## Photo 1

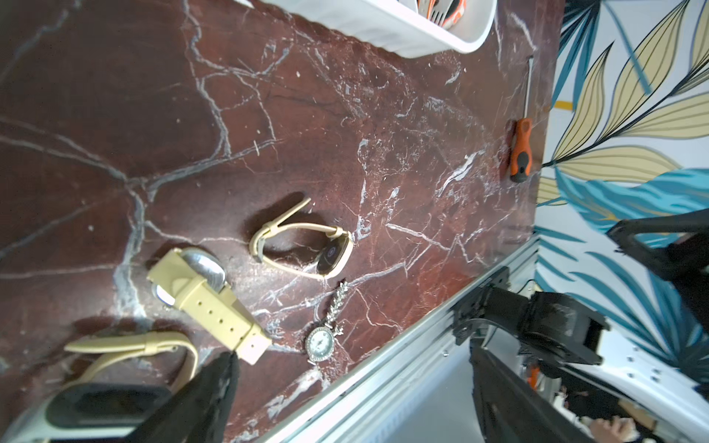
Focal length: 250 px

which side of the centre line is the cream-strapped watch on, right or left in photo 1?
left
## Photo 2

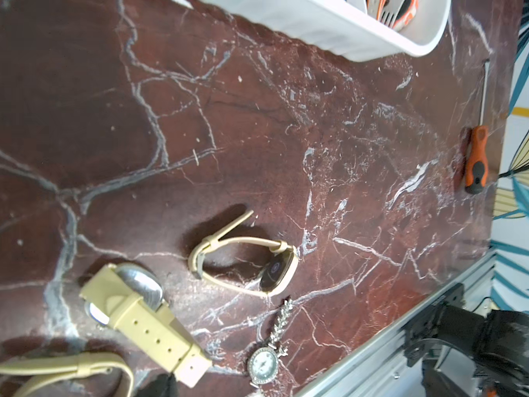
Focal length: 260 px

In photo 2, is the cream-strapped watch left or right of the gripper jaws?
left
